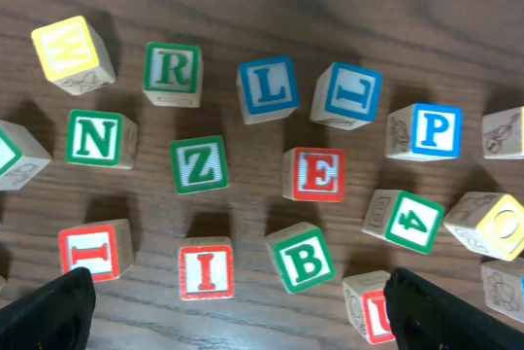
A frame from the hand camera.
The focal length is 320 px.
Quick check: fingertips to the block at (x=72, y=52), along the approach axis, how far? I need it in cm. Format: JSON
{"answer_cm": 11.5}
Is the block at (x=72, y=52) to your left, gripper-wise? Format: JSON
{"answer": true}
From the hand camera, give the block at (x=72, y=52)'s vertical offset from the gripper centerline. I need it in cm. Format: JSON Positive means up.
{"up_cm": 5.7}
